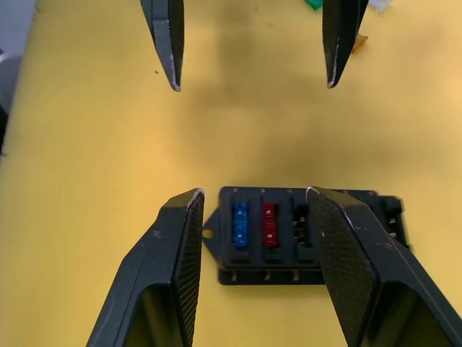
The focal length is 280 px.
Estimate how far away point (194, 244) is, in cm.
7.7
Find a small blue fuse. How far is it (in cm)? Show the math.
Position in the image: (240, 223)
Edges: (240, 202), (240, 248)
Apparent size = 248 - 202 = 46 px
Physical size ≈ 2.1 cm
Depth = focal length × physical size / apparent size = 280 × 2.1 / 46 = 12.8 cm
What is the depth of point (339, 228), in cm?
7.4
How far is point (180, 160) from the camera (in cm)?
16.6
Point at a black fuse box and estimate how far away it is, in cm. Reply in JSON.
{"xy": [258, 235], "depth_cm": 13.4}
